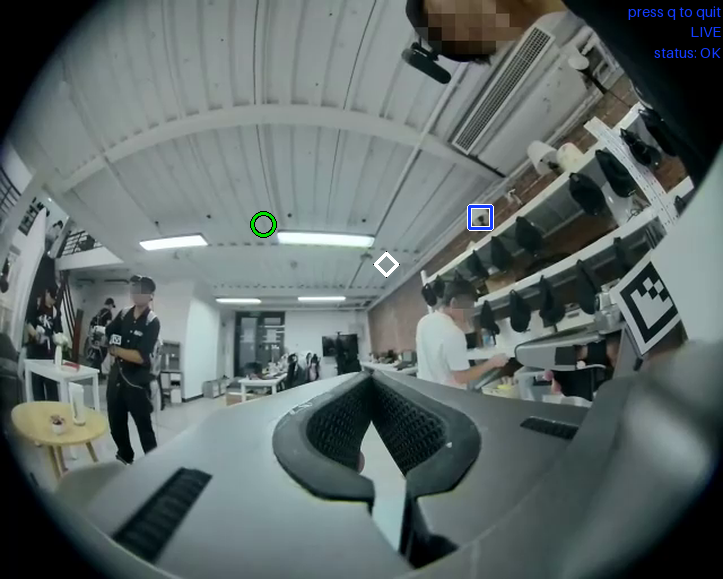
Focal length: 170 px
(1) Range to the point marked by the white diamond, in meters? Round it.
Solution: 3.6 meters
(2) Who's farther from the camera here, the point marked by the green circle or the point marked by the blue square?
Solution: the point marked by the green circle
